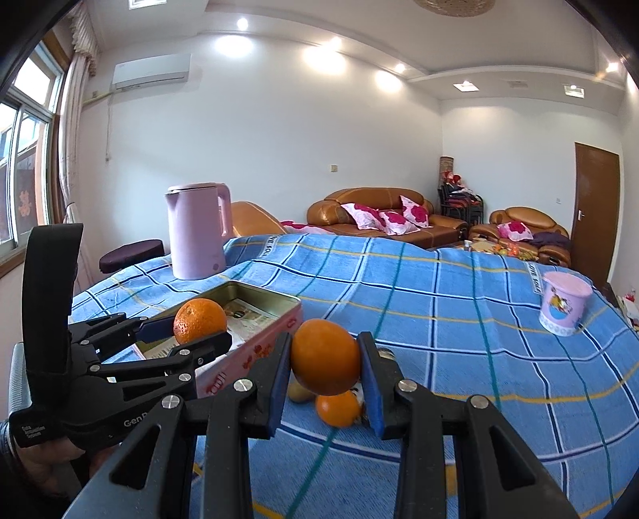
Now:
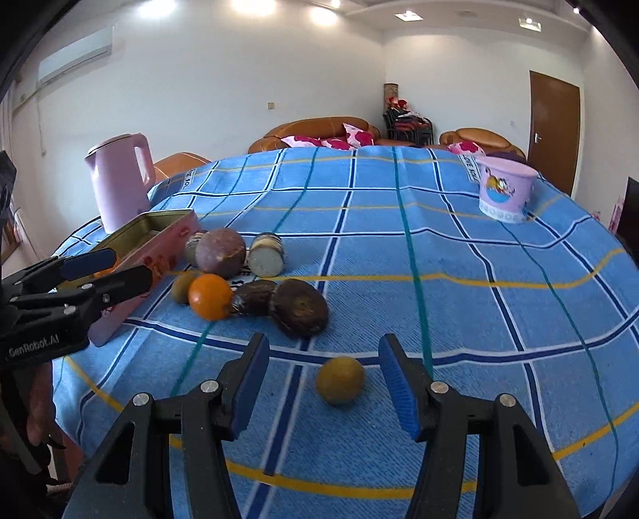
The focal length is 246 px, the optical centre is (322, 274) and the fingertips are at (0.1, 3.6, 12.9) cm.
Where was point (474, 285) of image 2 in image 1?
[536, 403]
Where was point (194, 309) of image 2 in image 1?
[320, 415]
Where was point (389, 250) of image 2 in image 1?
[475, 369]
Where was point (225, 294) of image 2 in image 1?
[356, 408]
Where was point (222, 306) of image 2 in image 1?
[352, 417]
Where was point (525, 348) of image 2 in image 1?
[564, 451]
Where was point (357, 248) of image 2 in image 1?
[450, 366]
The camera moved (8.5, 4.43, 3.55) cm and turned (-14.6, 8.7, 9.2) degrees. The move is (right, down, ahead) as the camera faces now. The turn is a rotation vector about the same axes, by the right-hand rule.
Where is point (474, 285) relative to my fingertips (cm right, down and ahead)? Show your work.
Match in image 1: (536, 403)
Lens distortion: too large to triangulate
Estimated depth ~ 18.2 cm
Right of the camera ~ 13.1 cm
Down from the camera ~ 0.9 cm
Offset = (right, down, depth) - fingertips = (13.1, 0.9, 18.2) - (0.1, 3.6, 12.9) = (13.0, -2.7, 5.3) cm
If I closed now, would that point be between the fingertips? no
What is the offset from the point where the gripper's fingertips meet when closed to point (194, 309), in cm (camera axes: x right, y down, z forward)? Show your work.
Match in image 1: (320, 415)
Lens distortion: too large to triangulate
Estimated depth ~ 17.2 cm
Right of the camera ~ -10.0 cm
Down from the camera ~ 2.7 cm
Offset = (right, down, depth) - fingertips = (-10.0, 2.7, 17.2) - (0.1, 3.6, 12.9) = (-10.1, -0.9, 4.3) cm
If I closed now, would that point be between the fingertips? no
